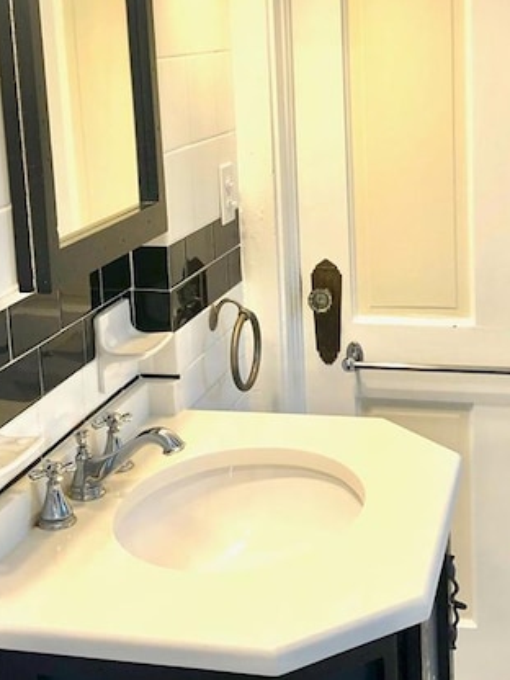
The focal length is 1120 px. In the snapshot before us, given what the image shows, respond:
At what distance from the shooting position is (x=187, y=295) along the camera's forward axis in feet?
6.08

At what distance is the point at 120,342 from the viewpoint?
175 centimetres

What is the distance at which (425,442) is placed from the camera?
1686 mm

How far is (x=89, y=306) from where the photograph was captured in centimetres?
164

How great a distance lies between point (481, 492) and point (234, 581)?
1.03 m

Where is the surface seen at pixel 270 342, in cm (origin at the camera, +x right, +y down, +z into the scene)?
(3, 0, 219)

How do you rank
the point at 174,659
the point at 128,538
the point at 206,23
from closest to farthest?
the point at 174,659 < the point at 128,538 < the point at 206,23

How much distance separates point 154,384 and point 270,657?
0.73 m

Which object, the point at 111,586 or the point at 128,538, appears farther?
the point at 128,538

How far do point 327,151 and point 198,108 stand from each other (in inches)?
12.9

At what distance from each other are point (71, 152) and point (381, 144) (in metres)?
0.84

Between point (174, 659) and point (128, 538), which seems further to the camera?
point (128, 538)

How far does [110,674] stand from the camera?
128 centimetres

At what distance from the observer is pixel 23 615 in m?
1.29

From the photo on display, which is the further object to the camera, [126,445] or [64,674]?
[126,445]

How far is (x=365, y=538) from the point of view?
1.42 metres

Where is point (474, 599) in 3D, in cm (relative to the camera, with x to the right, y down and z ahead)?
(45, 52, 232)

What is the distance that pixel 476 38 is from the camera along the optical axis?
1982mm

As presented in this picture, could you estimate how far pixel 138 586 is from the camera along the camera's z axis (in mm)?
1333

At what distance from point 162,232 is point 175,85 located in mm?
260

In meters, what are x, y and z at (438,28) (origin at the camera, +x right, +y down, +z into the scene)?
(0.34, -0.57, 2.01)

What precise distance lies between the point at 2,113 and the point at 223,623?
2.04 ft

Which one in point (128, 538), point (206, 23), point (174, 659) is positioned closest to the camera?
point (174, 659)
